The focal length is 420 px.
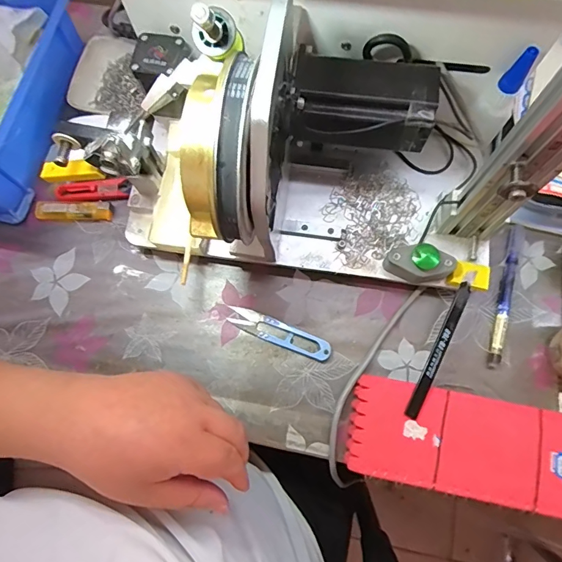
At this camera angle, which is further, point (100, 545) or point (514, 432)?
point (514, 432)

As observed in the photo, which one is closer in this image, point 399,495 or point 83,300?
point 83,300

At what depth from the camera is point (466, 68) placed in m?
0.365

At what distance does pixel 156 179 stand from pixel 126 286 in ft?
0.369

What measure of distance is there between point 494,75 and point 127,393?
38.3 cm

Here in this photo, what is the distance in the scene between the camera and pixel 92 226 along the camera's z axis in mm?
444

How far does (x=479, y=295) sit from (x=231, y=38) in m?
0.312

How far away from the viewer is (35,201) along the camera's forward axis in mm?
451

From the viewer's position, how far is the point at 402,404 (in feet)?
1.177

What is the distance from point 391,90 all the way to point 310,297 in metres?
0.194

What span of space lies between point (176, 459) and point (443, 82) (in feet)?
1.194

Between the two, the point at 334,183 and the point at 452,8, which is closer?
the point at 452,8

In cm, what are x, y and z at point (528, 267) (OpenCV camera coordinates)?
(24.2, -1.3, 41.2)

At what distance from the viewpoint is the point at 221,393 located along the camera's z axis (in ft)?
1.293

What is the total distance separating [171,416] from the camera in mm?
256

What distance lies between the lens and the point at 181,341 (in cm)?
40.9

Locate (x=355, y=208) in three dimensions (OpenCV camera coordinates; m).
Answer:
(0.072, -0.071, 0.412)

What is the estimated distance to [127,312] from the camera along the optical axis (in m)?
0.419

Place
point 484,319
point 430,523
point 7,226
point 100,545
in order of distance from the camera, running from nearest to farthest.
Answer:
point 100,545
point 484,319
point 7,226
point 430,523

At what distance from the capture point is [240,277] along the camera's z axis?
1.388 ft

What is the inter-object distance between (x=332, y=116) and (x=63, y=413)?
285mm

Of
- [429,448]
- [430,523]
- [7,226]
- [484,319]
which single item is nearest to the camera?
[429,448]

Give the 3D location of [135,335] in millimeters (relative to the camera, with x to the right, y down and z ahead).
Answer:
(-141, 53, 411)
